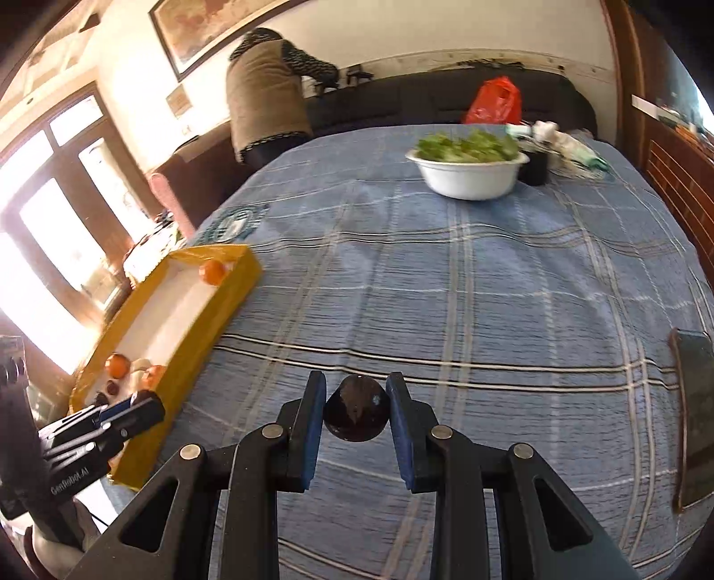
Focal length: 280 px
Operator: How far back from the lens is point <471, 267> in centimeters?
Robot: Roughly 24 cm.
Operator: I'm trying to figure out if point <397, 512> or point <176, 336> is closer to the camera. Which?
Robot: Point <397, 512>, by the look of it.
Operator: What depth would a depth sensor at the camera report for point <342, 251> in centimeters?
Robot: Roughly 31 cm.
Operator: the depth at point <572, 324> in centimeters?
Robot: 17 cm from the camera.
Operator: Give the depth of point <369, 325> relative to the camera. (in centimeters)
Robot: Close to 24 cm.
Operator: Find out if point <159, 149> is farther than 480 cm from the camera
Robot: Nope.
Operator: Distance between point <471, 267> and point <159, 149> please
(in centimeters)
Robot: Roughly 331 cm.
